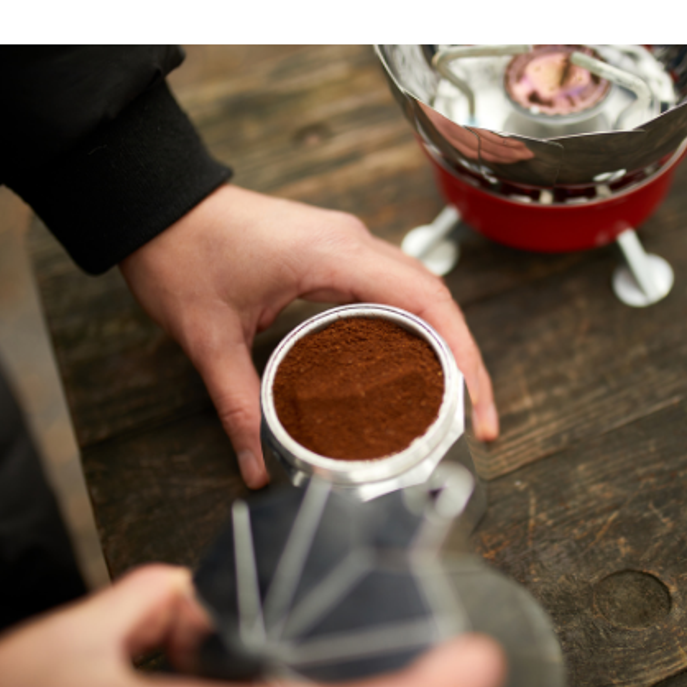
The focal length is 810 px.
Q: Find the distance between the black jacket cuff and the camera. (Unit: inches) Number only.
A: 12.9
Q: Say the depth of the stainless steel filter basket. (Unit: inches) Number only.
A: 10.3
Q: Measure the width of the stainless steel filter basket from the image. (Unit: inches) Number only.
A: 2.8
